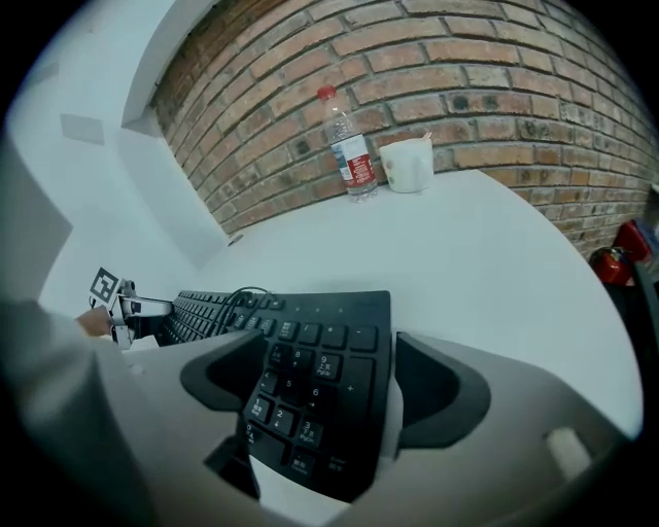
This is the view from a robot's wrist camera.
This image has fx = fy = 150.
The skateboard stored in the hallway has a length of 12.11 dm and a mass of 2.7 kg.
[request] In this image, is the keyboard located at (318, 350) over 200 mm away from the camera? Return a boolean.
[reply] False
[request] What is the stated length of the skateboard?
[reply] 12.11 dm
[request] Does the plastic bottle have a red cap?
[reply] Yes, the cap of the bottle is red.
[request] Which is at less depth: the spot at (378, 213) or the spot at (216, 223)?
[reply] spot at (378, 213)
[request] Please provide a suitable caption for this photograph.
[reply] A gripper holds a black keyboard over a white table beside a brick wall.
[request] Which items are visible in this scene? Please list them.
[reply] Keyboard, bottle, white cup-like container, table, brick wall, gripper
